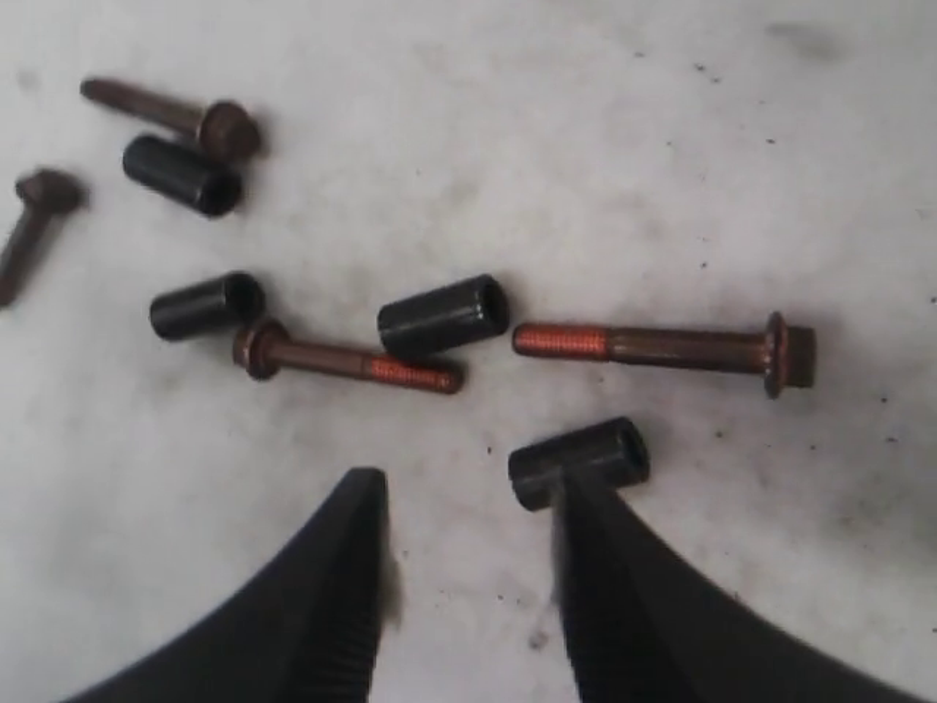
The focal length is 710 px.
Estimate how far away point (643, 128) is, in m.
0.183
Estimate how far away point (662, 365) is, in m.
0.186
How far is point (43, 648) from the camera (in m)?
0.318
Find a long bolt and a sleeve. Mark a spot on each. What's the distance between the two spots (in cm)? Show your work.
Long bolt: pixel (666, 349), depth ~ 18.2 cm
Sleeve: pixel (579, 456), depth ~ 19.1 cm
Gap across the image ~ 3.6 cm
Depth gap = 19.1 - 18.2 = 0.9 cm
Total distance = sqrt(gap across the image**2 + depth gap**2) = sqrt(3.6**2 + 0.9**2) = 3.7 cm
